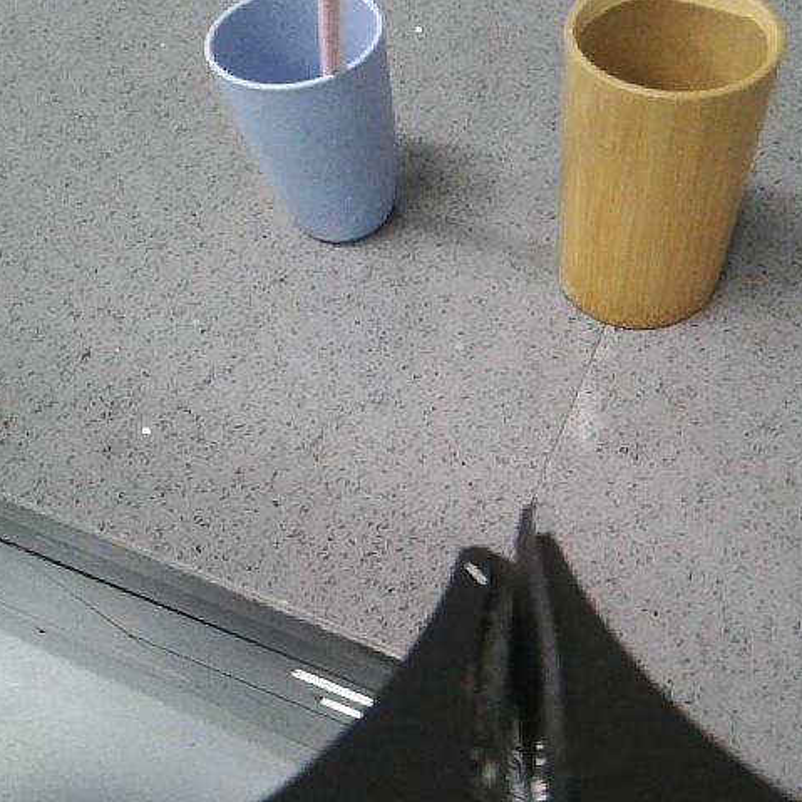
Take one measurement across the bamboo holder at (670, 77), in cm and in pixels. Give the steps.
Actual span ≈ 7.4 cm
Edges: (563, 159), (751, 164)
Span in the image = sqrt((751 - 563)^2 + (164 - 159)^2) = 188 px
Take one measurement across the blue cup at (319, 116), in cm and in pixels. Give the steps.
Actual span ≈ 6.9 cm
Edges: (239, 127), (390, 108)
Span in the image = sqrt((390 - 239)^2 + (127 - 108)^2) = 152 px
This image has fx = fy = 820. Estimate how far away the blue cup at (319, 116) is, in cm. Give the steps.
Depth = focal length * actual span / span in the image = 820 * 6.9 / 152 = 37.2 cm
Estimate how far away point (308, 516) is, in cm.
34.9
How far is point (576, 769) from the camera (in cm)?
6.4
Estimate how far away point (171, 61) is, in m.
0.54
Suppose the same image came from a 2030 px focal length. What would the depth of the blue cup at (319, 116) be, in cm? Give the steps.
Depth = focal length * actual span / span in the image = 2030 * 6.9 / 152 = 92.2 cm
